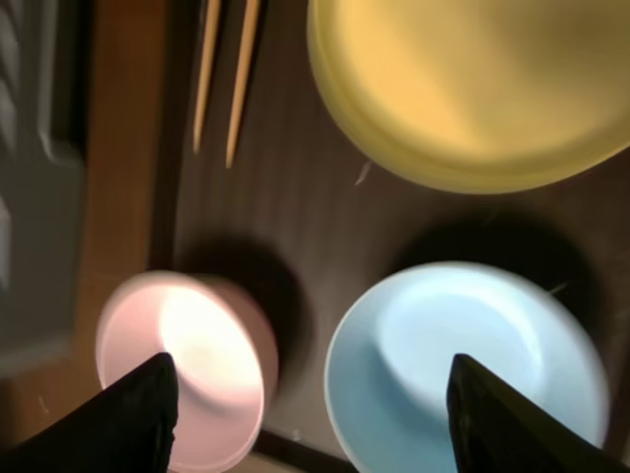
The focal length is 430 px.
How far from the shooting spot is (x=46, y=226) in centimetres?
30.1

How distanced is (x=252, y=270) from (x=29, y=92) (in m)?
0.18

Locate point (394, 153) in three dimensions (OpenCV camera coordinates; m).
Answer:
(0.044, -0.046, 0.238)

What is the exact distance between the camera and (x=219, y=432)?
0.931ft

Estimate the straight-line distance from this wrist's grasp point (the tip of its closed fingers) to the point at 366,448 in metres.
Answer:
0.16

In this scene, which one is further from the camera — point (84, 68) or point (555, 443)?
point (84, 68)

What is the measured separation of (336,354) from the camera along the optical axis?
0.23 m

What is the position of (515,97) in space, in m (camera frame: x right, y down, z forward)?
(0.102, -0.071, 0.218)

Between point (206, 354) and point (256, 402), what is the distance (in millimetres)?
65

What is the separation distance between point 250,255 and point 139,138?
4.62 inches

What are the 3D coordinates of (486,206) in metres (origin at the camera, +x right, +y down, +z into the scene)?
(0.092, -0.016, 0.230)

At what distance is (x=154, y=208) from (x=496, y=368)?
0.24 meters

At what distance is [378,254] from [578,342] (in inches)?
4.21

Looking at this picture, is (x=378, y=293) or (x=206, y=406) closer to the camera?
(x=378, y=293)

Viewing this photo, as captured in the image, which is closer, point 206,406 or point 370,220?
point 370,220

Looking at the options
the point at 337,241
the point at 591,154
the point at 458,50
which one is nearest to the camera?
the point at 591,154

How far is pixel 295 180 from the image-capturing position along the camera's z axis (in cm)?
26.4

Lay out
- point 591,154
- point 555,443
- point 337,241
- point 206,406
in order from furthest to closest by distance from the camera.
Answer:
point 206,406 > point 337,241 > point 591,154 > point 555,443

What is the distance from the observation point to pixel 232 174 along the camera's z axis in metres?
0.28

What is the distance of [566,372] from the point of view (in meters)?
0.20

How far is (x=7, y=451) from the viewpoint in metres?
0.39

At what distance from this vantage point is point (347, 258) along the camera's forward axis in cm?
25.8

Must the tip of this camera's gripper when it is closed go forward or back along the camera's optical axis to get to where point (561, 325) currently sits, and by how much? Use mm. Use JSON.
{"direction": "forward", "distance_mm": 107}

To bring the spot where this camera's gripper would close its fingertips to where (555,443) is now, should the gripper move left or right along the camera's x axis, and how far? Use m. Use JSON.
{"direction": "right", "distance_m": 0.037}

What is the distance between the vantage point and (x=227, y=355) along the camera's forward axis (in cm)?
28.8

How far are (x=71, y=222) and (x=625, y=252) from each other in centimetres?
35.6

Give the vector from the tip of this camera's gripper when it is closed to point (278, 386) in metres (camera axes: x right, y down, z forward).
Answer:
(-0.022, 0.066, 0.188)
